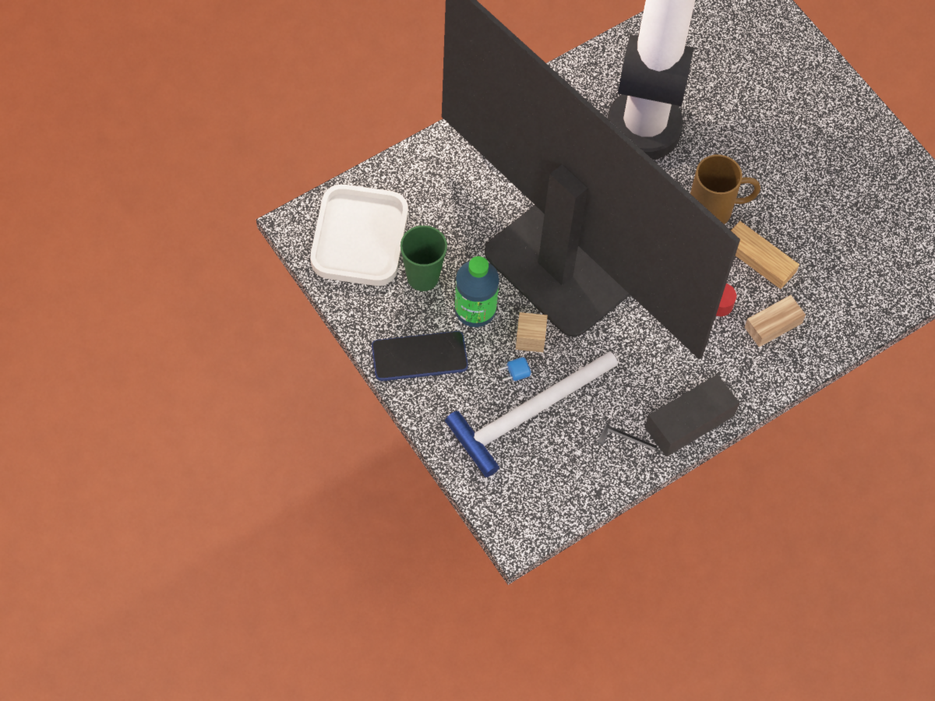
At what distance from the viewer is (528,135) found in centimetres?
285.1

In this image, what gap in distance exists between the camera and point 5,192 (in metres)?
4.011

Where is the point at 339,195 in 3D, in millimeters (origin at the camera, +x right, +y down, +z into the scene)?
(-208, -253, 3107)

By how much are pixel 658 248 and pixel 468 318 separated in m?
0.375

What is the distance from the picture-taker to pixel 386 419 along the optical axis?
12.489 ft

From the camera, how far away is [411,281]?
3.014m

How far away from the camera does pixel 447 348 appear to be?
298.3cm

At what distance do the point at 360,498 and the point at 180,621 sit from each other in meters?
0.419

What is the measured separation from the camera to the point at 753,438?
3.813m

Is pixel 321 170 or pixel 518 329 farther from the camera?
pixel 321 170

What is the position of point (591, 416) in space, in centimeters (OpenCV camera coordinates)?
(19.2, 10.2, 294.8)

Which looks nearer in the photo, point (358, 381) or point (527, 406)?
point (527, 406)

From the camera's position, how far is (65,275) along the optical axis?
3928 millimetres

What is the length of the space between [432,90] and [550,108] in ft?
4.756

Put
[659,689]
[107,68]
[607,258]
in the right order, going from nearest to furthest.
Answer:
[607,258] → [659,689] → [107,68]

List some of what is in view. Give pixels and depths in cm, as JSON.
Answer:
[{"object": "monitor", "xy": [580, 192], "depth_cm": 280.0}, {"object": "tray", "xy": [359, 234], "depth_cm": 307.5}]

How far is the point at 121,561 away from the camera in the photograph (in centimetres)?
365.7

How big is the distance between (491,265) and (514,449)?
28.6 centimetres
